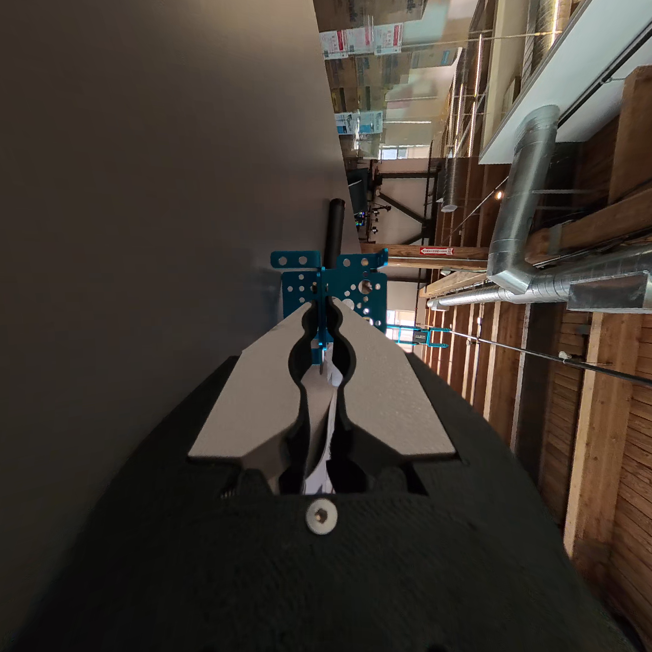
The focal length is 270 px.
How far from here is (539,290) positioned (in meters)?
2.796

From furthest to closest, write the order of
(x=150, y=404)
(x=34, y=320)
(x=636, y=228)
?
(x=636, y=228), (x=150, y=404), (x=34, y=320)

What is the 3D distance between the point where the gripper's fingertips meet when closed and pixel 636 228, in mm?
3019

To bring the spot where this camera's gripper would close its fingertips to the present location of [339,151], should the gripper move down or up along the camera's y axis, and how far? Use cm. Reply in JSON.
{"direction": "up", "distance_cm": 20.0}

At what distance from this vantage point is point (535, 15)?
2.962 meters

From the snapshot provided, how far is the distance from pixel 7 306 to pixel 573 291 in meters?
3.096

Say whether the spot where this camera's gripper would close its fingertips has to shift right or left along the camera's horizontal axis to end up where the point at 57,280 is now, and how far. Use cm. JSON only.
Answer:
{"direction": "left", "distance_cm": 4.8}

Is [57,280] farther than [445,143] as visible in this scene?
No

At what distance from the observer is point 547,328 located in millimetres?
3474

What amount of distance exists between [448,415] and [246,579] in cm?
5.7

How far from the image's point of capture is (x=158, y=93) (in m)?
0.068

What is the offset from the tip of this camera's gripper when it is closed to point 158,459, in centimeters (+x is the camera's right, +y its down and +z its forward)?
(-3.7, 4.4, -9.0)

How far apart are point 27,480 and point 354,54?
3.480 m

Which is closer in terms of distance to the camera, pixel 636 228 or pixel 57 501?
pixel 57 501

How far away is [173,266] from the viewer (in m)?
0.079

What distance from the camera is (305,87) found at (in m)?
0.184

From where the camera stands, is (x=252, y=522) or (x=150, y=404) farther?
(x=150, y=404)

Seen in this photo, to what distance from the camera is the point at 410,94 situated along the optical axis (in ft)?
9.486

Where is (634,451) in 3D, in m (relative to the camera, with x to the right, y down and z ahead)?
(2.722, 1.109, 2.411)

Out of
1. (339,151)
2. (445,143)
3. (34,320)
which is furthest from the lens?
(445,143)

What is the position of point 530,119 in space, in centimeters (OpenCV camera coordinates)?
(219.0, -220.9, 292.8)

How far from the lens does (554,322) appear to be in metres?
3.455

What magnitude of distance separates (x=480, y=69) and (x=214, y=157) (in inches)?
168.72

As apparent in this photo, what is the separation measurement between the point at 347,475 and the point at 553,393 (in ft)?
14.419

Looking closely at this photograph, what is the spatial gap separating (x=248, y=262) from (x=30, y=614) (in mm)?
112

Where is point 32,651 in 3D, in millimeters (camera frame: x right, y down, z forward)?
(-42, 47, 39)

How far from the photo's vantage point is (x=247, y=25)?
0.349 feet
